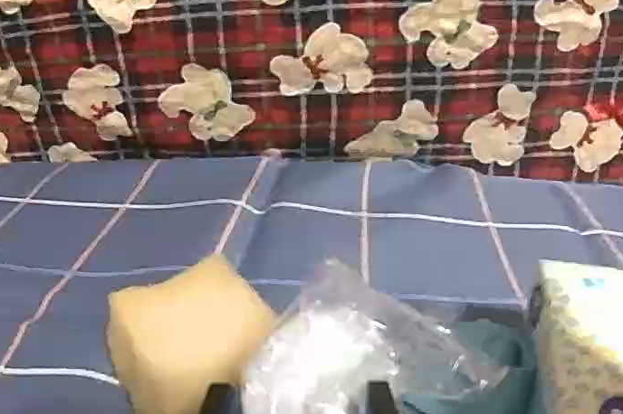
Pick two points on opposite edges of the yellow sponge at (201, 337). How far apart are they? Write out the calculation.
Real size ≈ 6.7 cm
Edge pixels: (120, 380), (266, 303)
Apparent size = √((266 − 120)² + (380 − 303)²) = 165 px
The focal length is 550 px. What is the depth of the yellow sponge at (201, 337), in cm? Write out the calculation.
Distance from the camera = focal length × real size / apparent size = 550 × 6.7 / 165 = 22.3 cm
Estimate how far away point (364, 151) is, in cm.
45.7
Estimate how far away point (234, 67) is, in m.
0.410
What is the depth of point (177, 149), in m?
0.463
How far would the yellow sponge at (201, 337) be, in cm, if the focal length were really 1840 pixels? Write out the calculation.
Distance from the camera = focal length × real size / apparent size = 1840 × 6.7 / 165 = 74.7 cm
